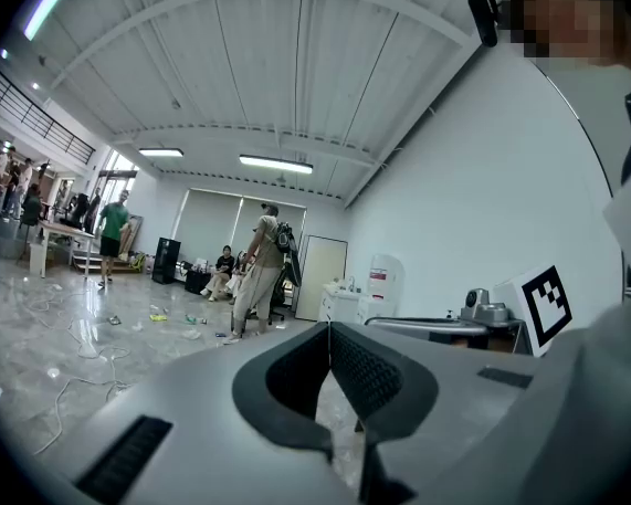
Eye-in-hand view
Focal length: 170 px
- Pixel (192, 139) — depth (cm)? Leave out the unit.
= 246.9
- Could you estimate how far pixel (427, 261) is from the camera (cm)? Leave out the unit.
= 123.4
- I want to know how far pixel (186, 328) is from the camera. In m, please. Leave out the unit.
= 1.841
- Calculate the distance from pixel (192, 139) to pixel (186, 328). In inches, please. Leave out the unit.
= 129.3
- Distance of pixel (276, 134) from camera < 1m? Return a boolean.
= false
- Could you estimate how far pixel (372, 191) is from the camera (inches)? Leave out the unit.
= 109.9
